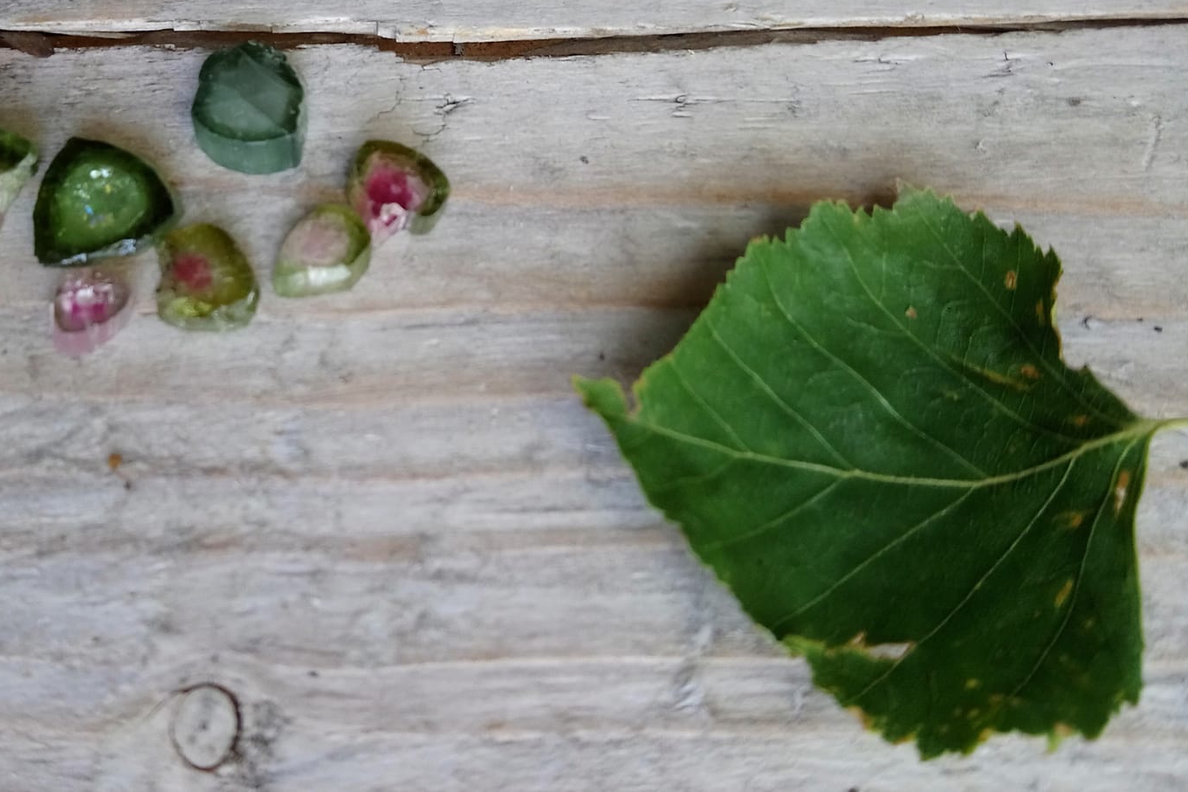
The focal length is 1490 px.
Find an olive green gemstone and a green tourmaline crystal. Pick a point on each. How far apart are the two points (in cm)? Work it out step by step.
Olive green gemstone: at (204, 280), depth ≈ 14.0 cm
Green tourmaline crystal: at (98, 205), depth ≈ 13.8 cm
Difference across the image ≈ 1.2 cm
Depth difference = 14.0 − 13.8 = 0.2 cm
Straight-line distance = √(difference across the image² + depth difference²) = √(1.2² + 0.2²) = 1.2 cm
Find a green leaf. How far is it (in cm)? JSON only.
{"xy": [906, 471], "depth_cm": 13.6}
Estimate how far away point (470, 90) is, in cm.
14.6
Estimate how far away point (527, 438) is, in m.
0.144
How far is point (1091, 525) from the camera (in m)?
0.138
